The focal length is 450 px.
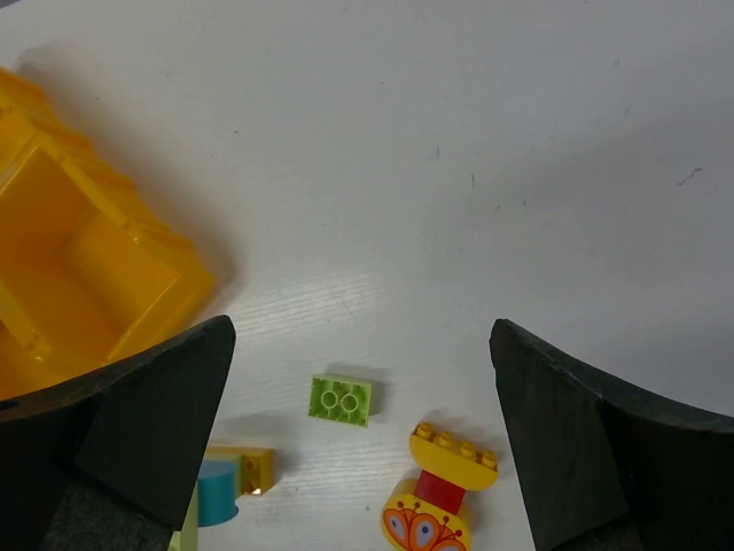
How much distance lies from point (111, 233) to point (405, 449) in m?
0.329

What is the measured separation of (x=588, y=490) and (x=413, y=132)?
1.062 feet

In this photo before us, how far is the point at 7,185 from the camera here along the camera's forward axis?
35.7 cm

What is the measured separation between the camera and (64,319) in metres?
0.366

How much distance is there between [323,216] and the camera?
37.6 centimetres

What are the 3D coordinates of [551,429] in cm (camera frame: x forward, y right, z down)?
(9.9, 3.9, 3.5)

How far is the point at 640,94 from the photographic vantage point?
32.9 centimetres

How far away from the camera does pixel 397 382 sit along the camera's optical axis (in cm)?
34.8

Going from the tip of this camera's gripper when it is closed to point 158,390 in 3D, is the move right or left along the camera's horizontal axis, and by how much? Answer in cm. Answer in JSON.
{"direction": "left", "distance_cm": 4.4}

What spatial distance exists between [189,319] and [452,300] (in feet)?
0.744

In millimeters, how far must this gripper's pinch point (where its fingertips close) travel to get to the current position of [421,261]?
210

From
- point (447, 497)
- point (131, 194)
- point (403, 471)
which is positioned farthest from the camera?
point (131, 194)

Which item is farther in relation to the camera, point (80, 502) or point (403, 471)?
point (403, 471)

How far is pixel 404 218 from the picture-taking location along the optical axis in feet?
1.182

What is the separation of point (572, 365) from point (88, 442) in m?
0.099

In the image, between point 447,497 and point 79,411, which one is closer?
point 79,411

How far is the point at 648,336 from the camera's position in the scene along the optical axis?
31.1cm

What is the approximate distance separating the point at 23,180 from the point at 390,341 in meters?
0.324

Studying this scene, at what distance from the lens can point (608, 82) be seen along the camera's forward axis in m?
0.335

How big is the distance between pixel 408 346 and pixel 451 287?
0.056 m

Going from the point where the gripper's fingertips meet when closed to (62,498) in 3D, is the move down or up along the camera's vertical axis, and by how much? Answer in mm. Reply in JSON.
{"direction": "down", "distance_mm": 18}

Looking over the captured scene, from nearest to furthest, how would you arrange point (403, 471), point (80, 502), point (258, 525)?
point (80, 502) < point (403, 471) < point (258, 525)

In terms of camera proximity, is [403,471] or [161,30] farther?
[161,30]

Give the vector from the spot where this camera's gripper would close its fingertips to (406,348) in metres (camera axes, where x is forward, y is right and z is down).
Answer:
(0.200, 0.029, 0.040)

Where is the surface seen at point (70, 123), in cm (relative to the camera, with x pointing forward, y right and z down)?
(45.0, -30.9, -15.1)

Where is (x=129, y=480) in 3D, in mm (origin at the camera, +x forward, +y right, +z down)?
(91, -50, 42)

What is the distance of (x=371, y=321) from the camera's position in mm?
358
